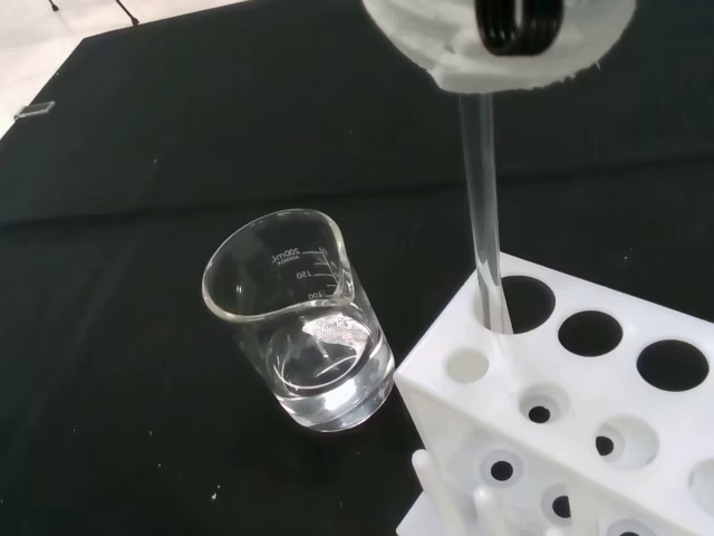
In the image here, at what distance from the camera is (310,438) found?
35.2cm

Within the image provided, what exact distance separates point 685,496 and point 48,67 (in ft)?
10.10

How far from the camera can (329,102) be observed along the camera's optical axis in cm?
57.0

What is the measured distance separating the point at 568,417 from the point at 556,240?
0.19 metres

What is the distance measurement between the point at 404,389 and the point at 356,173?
10.37 inches

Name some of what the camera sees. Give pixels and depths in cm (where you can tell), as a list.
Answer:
- rack (580,413): 22.3 cm
- rod (485,235)
- beaker (299,325)

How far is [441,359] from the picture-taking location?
0.825 ft

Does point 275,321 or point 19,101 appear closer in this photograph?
point 275,321

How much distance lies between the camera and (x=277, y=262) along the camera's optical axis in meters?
0.34

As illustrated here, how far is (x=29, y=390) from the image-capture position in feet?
1.44

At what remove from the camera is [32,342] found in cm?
47.1

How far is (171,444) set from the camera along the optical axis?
1.236ft

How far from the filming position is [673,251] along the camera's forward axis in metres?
0.36

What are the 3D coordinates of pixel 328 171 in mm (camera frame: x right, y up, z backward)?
(-24, 73, -505)

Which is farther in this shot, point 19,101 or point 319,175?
point 19,101

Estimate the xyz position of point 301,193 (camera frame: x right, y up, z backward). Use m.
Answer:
(-0.043, 0.055, -0.496)

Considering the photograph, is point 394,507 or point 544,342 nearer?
point 544,342

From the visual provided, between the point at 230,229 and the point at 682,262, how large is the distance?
0.29 metres
